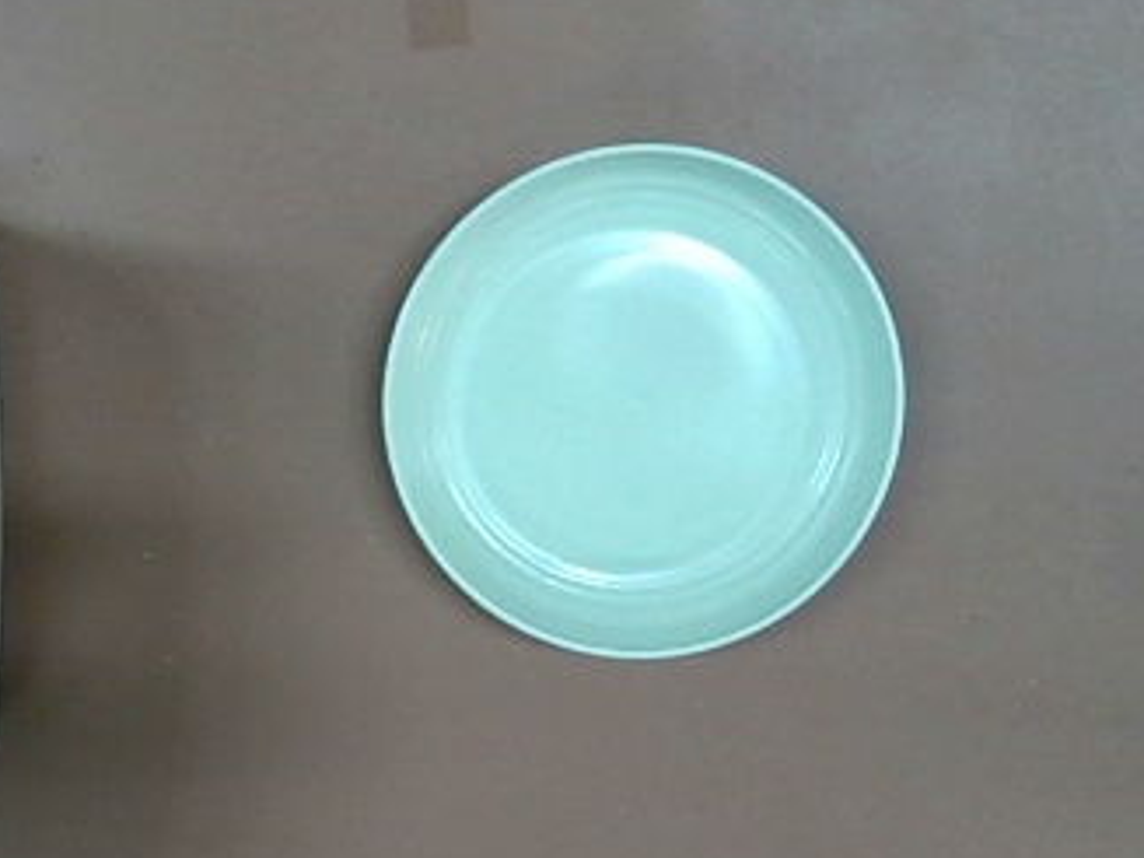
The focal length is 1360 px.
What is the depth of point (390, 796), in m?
0.569
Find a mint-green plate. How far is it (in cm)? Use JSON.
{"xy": [641, 383], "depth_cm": 53.5}
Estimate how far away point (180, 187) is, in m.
0.547
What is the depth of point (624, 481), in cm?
54.0
